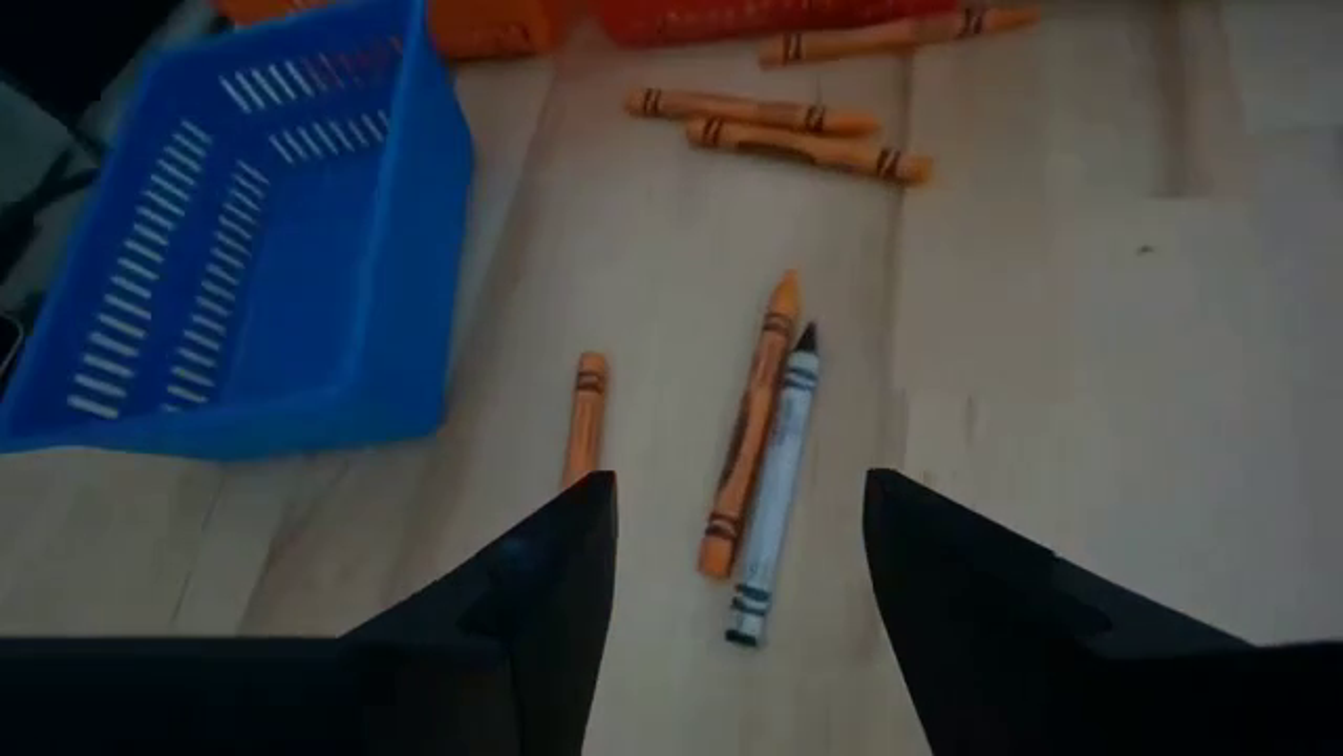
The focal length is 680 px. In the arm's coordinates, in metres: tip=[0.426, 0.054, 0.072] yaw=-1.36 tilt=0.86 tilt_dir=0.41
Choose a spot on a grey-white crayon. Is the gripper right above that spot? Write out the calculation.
Grey-white crayon: at (771, 505)
Where the gripper would land: (784, 584)
Error right in the image ≈ -0.001 m
Error up in the image ≈ 0.020 m
Image right, in the arm's axes = (cos(yaw), sin(yaw)) = (cos(-1.36), sin(-1.36)) = (0.209, -0.978)
Image up, in the arm's axes = (-sin(yaw), cos(yaw)) = (0.978, 0.209)
Move = error right × image right + error up × image up = -0.001 × (0.209, -0.978) + 0.020 × (0.978, 0.209) = (0.019, 0.005) m
Goal = tip + move = (0.426, 0.054) + (0.019, 0.005) = (0.445, 0.059) m
Length of the move = √(0.019² + 0.005²) = 0.01965 m
Lined up (within 0.02 m)? 0.01965 < 0.02, so yes
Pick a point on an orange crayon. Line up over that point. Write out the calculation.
Orange crayon: at (725, 528)
Where the gripper would land: (784, 584)
Error right in the image ≈ -0.013 m
Error up in the image ≈ 0.014 m
Image right, in the arm's axes = (cos(yaw), sin(yaw)) = (cos(-1.36), sin(-1.36)) = (0.209, -0.978)
Image up, in the arm's axes = (-sin(yaw), cos(yaw)) = (0.978, 0.209)
Move = error right × image right + error up × image up = -0.013 × (0.209, -0.978) + 0.014 × (0.978, 0.209) = (0.011, 0.016) m
Goal = tip + move = (0.426, 0.054) + (0.011, 0.016) = (0.437, 0.070) m
Length of the move = √(0.011² + 0.016²) = 0.019 m
Already lined up (within 0.02 m)? 0.019 < 0.02, so yes
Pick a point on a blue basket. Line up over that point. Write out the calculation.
Blue basket: at (240, 339)
Where the gripper would land: (784, 584)
Error right in the image ≈ -0.193 m
Error up in the image ≈ 0.096 m
Image right, in the arm's axes = (cos(yaw), sin(yaw)) = (cos(-1.36), sin(-1.36)) = (0.209, -0.978)
Image up, in the arm's axes = (-sin(yaw), cos(yaw)) = (0.978, 0.209)
Move = error right × image right + error up × image up = -0.193 × (0.209, -0.978) + 0.096 × (0.978, 0.209) = (0.054, 0.209) m
Goal = tip + move = (0.426, 0.054) + (0.054, 0.209) = (0.480, 0.263) m
Length of the move = √(0.054² + 0.209²) = 0.216 m
Already lined up (within 0.02 m)? 0.216 ≥ 0.02, so no
